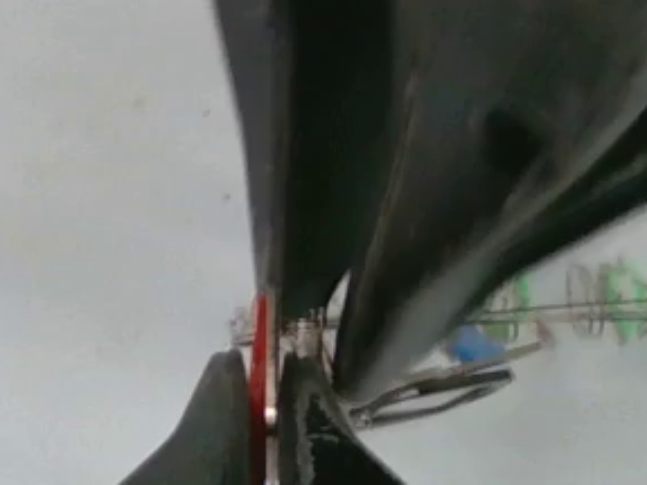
**What's the depth to the spot at [472, 226]?**
9.8 cm

**Estimate the distance that separates the spot at [75, 334] and the spot at [197, 256].**
10.2 cm

**How far is the spot at [472, 226] located from the spot at [366, 325]?**
3.1 cm

**how far is it the spot at [632, 285] to the spot at [594, 429]**
5.7 cm

**What's the depth of the spot at [618, 289] in this frame?**
37.2 cm

**Camera-wise, the spot at [594, 429] or the spot at [197, 256], which is closer?**
the spot at [594, 429]

**distance from camera to the spot at [632, 285]?**
36.9 cm

**Estimate how far from the lens the spot at [75, 334] is.**
54.9 cm

